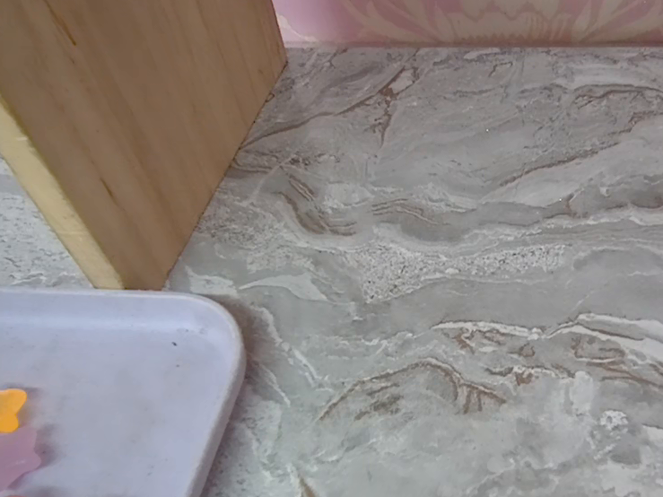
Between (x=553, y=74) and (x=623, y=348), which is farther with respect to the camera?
(x=553, y=74)

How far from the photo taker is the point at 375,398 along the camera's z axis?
0.721ft

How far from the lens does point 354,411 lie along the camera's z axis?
218 mm

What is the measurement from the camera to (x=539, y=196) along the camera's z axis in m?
0.28

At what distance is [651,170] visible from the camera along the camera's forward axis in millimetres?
277

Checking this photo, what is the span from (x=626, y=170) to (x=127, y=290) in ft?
0.75

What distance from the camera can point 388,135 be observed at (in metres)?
0.34

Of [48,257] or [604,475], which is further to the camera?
[48,257]

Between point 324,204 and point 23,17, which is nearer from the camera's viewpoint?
point 23,17

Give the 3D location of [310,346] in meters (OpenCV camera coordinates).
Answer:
(-0.006, 0.036, 0.244)

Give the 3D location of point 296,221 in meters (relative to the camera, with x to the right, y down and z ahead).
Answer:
(-0.013, -0.011, 0.300)

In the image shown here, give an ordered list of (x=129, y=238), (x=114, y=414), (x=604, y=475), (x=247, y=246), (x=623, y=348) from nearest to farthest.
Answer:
(x=604, y=475) → (x=623, y=348) → (x=114, y=414) → (x=129, y=238) → (x=247, y=246)

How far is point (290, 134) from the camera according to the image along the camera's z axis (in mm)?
354

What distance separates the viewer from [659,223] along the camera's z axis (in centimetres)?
25.0

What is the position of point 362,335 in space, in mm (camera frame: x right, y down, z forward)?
(14, 33, 243)

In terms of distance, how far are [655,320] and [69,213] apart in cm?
21.6

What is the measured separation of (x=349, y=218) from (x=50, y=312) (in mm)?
124

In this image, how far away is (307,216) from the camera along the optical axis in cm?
30.1

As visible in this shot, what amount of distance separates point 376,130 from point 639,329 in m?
0.18

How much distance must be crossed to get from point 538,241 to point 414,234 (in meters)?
0.06

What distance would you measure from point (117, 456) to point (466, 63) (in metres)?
0.28

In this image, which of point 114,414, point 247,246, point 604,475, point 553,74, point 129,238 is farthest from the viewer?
point 553,74

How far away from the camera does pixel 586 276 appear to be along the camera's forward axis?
238 millimetres
